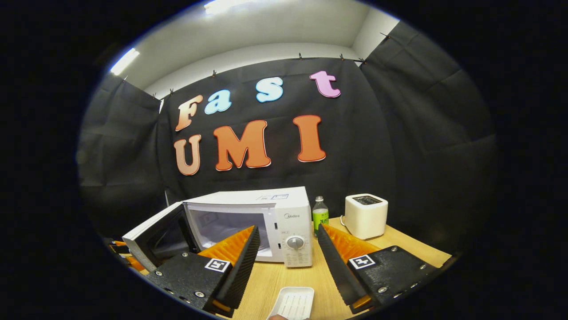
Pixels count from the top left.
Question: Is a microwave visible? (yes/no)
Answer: yes

